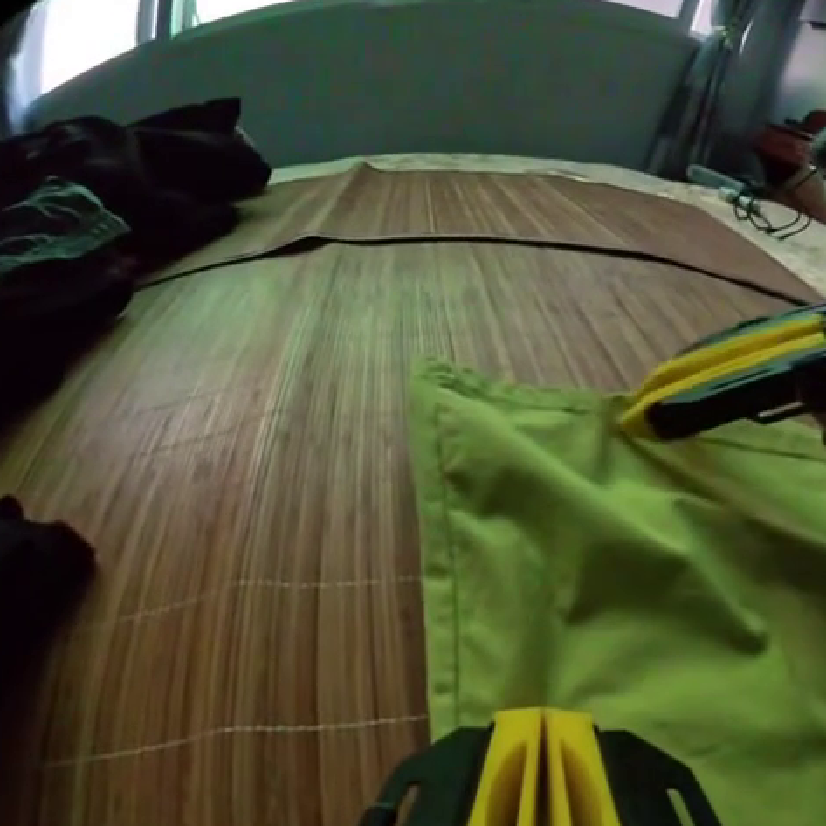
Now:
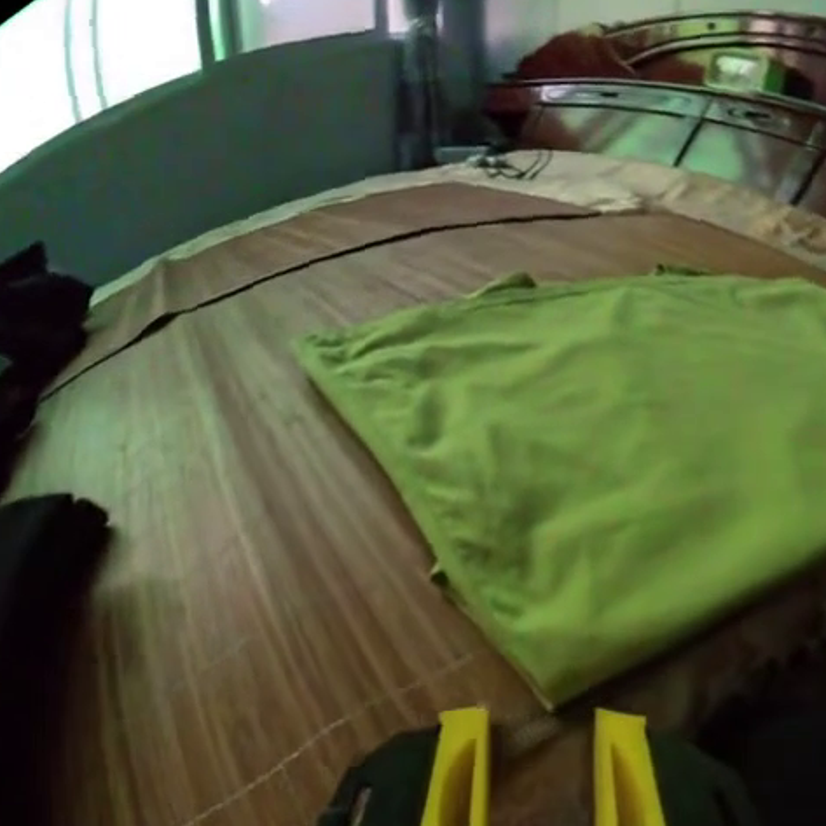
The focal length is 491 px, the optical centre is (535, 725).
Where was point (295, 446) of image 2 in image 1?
[342, 574]
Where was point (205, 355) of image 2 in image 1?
[321, 319]
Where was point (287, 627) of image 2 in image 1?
out of view
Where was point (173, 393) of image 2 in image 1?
[257, 364]
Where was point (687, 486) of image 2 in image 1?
out of view
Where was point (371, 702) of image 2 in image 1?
out of view
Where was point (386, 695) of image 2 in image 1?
out of view
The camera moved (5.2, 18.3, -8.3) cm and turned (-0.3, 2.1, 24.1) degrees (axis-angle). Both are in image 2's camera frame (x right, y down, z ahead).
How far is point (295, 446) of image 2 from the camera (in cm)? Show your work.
Same point in image 1: (342, 574)
Lens distortion: too large to triangulate
Estimated depth ≈ 31.4 cm
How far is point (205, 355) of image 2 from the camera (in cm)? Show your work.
Same point in image 1: (321, 319)
Lens distortion: too large to triangulate
Estimated depth ≈ 40.6 cm
